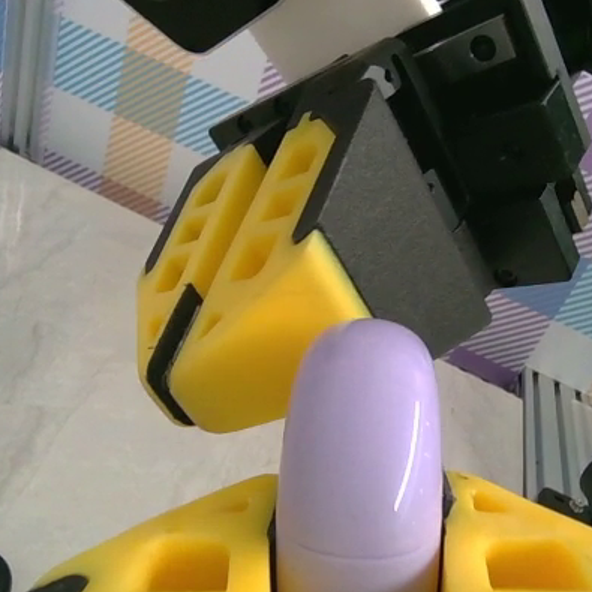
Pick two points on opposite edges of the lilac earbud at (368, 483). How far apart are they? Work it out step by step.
Physical size ≈ 1.9 cm
Edges: (279, 483), (441, 483)
Size in the image = 441 - 279 = 162 px
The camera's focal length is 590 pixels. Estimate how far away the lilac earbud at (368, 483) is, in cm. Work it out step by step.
Distance = focal length · physical size / size in the image = 590 · 1.9 / 162 = 6.9 cm
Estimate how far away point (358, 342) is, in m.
0.07
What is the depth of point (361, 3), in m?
0.14
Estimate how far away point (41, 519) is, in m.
0.37
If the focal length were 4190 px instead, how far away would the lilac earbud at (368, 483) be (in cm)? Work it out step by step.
Distance = focal length · physical size / size in the image = 4190 · 1.9 / 162 = 49.1 cm
